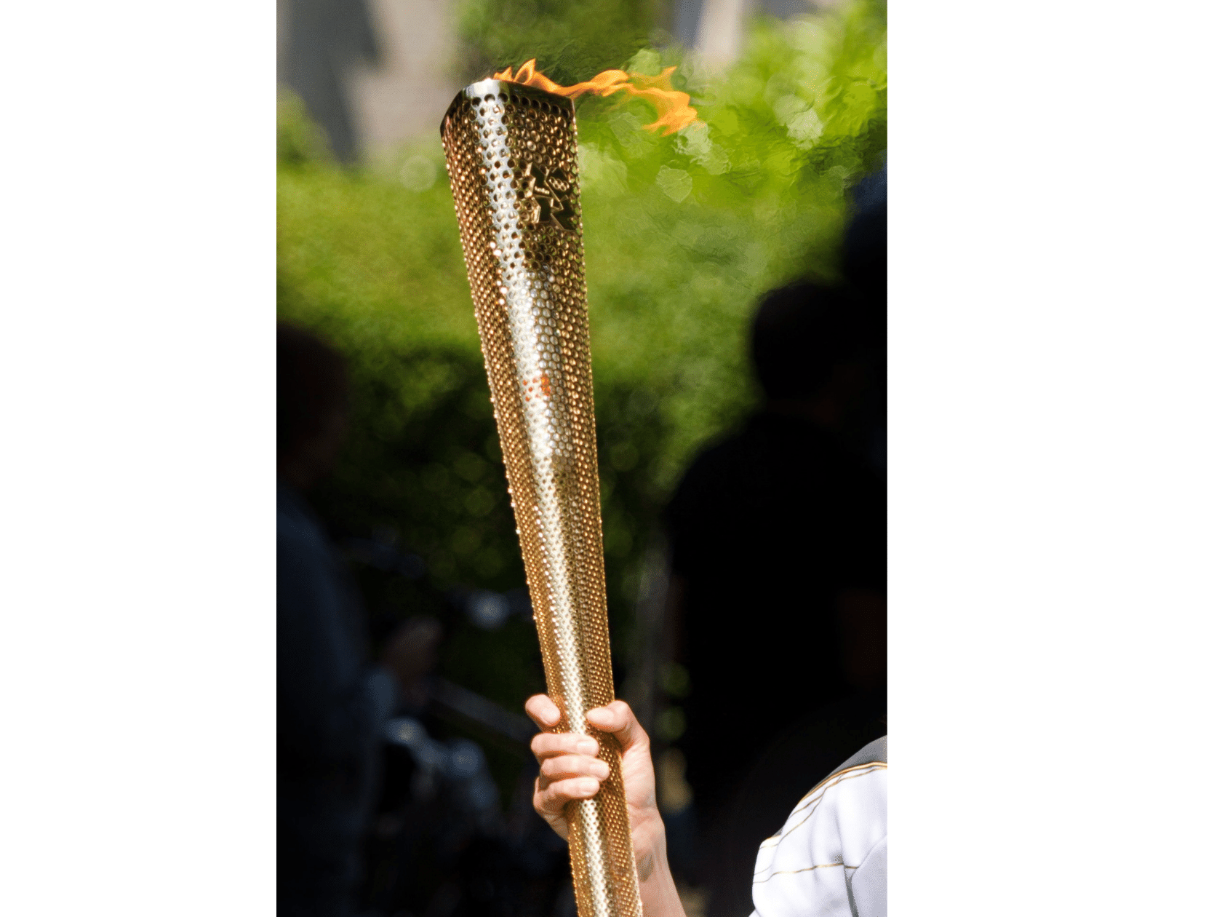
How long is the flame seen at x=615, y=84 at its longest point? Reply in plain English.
About 15.5 cm.
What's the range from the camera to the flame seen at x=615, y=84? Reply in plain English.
94.4 cm from the camera.
